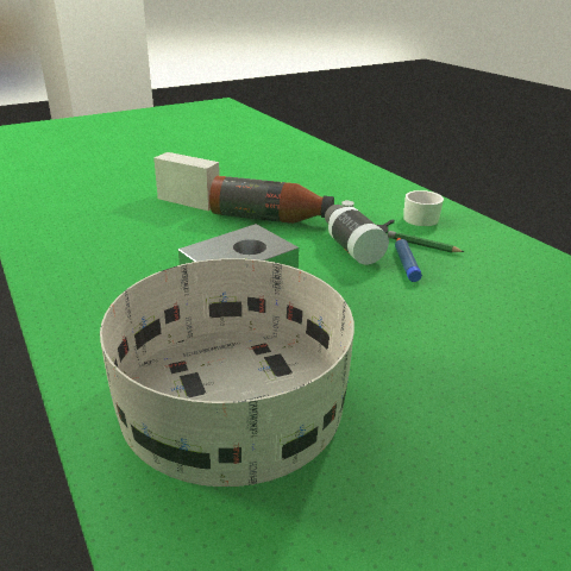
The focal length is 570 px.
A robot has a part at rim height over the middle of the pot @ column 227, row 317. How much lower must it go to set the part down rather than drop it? 8 cm.
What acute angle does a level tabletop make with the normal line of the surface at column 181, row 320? 3°.
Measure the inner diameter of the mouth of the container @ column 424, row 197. 5 cm.
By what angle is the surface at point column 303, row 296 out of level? 89°.
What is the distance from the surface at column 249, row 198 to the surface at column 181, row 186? 12 cm.
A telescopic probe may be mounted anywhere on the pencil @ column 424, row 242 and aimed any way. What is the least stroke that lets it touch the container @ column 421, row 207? 5 cm.
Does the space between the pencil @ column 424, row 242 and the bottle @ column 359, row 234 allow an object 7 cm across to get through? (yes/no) No.
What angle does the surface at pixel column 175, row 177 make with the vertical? 0°.
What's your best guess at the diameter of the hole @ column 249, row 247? 4 cm.
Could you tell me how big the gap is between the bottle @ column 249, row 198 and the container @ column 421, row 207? 10 cm.
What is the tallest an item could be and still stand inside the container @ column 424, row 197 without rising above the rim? 3 cm.
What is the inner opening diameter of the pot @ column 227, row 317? 20 cm.
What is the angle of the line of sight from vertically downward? 59°.
